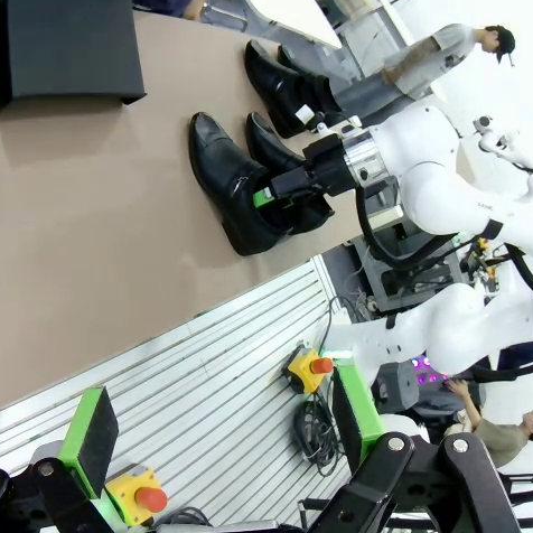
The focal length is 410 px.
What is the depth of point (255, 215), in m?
0.66
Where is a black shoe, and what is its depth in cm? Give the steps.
Location: (228, 175)
Edge pixels: (207, 195), (262, 166)
Size in pixels = √((262 - 207)² + (195 - 166)²) = 62 px
Physical size ≈ 10.4 cm
Depth = focal length · physical size / size in pixels = 410 · 10.4 / 62 = 68.8 cm
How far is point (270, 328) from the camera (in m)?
0.91
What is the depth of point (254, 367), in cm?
85.2
